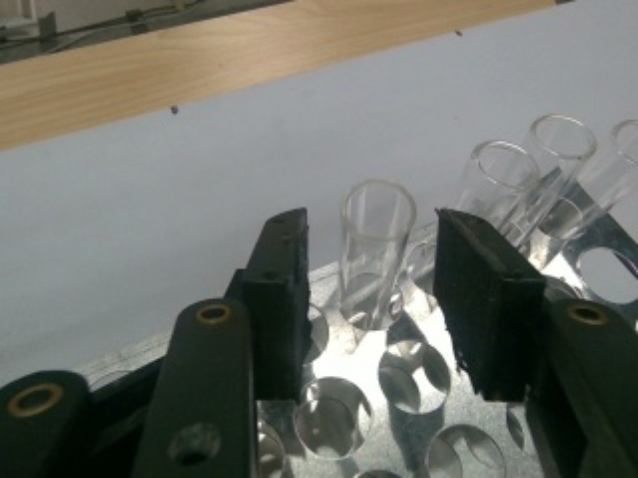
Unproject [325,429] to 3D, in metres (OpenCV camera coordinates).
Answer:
(0.002, 0.047, 0.106)

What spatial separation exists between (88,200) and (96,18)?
148.2 centimetres

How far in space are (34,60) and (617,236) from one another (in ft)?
1.18

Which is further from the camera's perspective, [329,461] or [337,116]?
[337,116]

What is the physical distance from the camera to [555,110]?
26.7cm

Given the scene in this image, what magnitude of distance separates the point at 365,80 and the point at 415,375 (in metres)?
0.21

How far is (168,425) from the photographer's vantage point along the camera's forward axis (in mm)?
51

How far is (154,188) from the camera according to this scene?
22.8 centimetres

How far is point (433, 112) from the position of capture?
262mm

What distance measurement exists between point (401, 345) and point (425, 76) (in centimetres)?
21.5

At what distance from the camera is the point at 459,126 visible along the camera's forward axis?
0.26 m

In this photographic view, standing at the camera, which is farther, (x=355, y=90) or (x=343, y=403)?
(x=355, y=90)

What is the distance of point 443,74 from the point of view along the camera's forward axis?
280 millimetres

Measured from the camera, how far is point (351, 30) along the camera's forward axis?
0.33 m

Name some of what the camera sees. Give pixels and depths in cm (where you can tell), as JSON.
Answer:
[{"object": "metal tube rack", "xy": [625, 289], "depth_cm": 12.7}, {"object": "clear glass tube", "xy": [375, 247]}]

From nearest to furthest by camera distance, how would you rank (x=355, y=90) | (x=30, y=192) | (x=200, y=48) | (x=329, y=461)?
1. (x=329, y=461)
2. (x=30, y=192)
3. (x=355, y=90)
4. (x=200, y=48)

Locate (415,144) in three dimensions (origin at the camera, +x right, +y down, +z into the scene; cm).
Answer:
(5.6, -5.5, 24.9)

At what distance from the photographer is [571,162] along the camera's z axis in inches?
3.87
